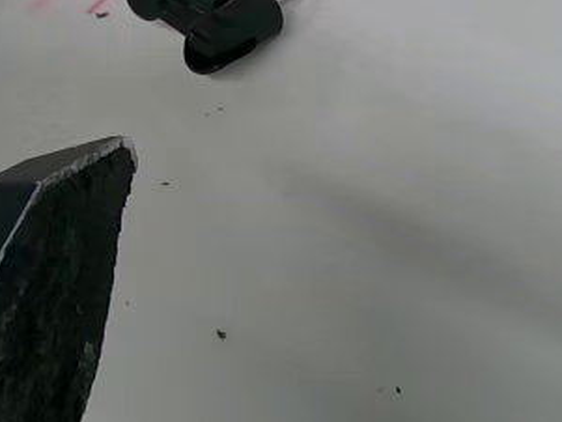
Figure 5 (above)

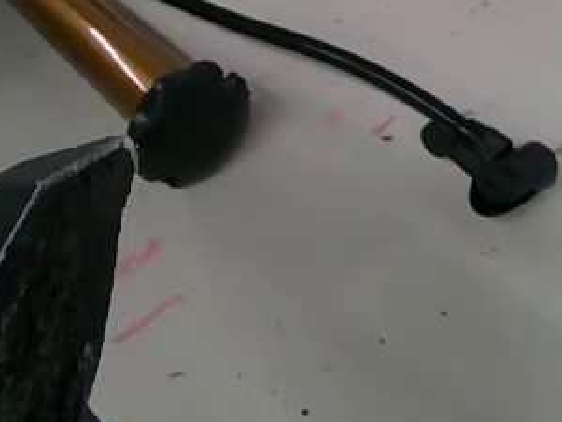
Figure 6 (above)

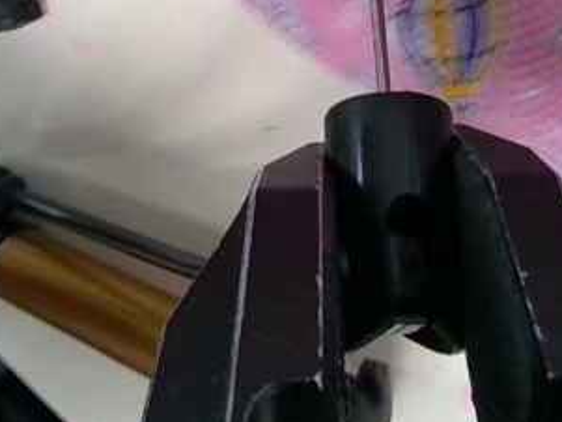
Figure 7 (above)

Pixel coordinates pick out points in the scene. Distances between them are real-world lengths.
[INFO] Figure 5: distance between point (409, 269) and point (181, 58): 9.6 centimeters
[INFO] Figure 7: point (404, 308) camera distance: 8.4 centimeters
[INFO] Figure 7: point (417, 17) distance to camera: 13.2 centimeters
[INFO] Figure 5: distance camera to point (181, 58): 21.9 centimeters
